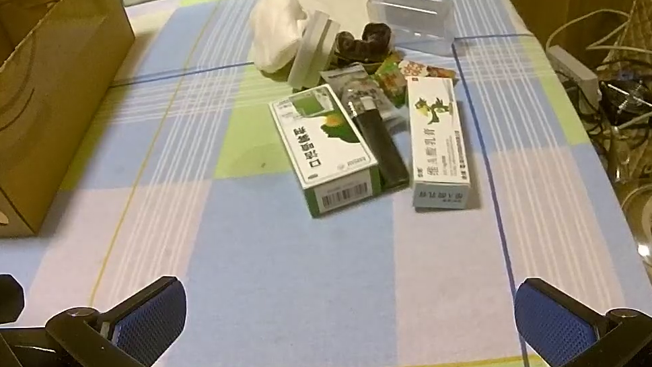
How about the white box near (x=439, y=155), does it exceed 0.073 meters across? No
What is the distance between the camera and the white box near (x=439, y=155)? 0.358 meters.
